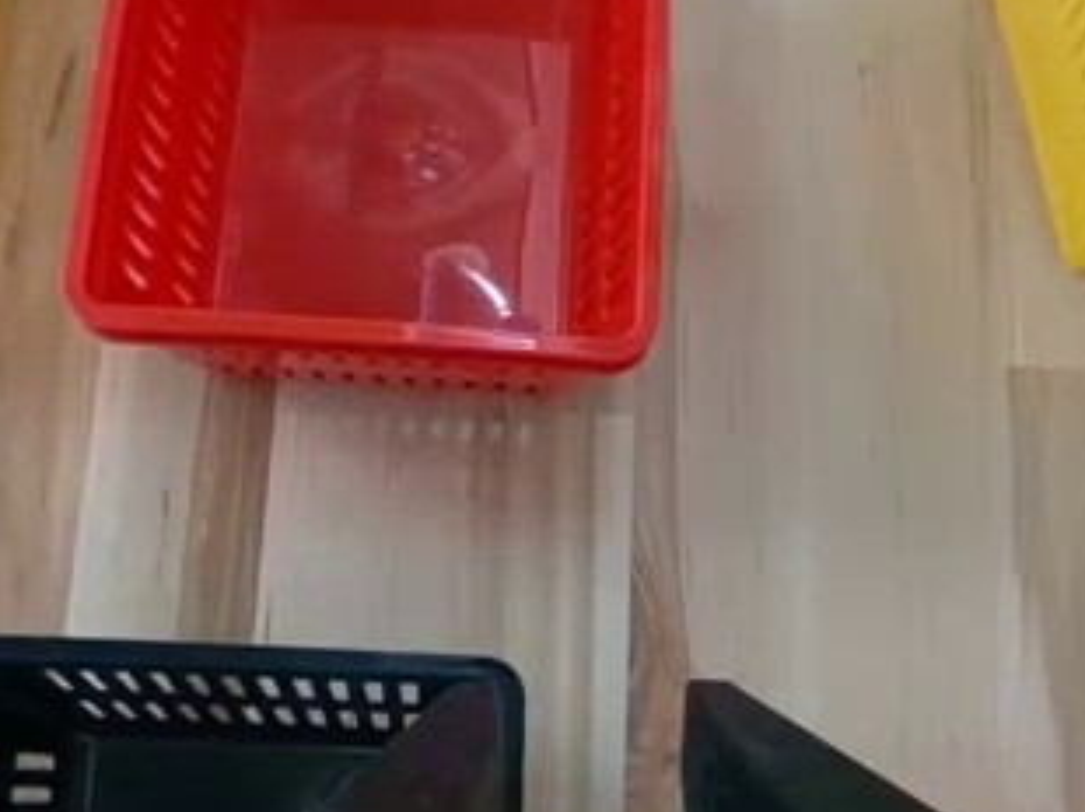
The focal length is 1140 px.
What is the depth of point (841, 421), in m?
0.29
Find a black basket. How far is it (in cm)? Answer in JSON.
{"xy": [124, 764], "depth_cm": 26.0}
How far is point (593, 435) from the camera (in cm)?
28.3
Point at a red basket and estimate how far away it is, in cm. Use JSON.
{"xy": [372, 211], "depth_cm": 29.1}
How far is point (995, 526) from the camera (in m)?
0.28
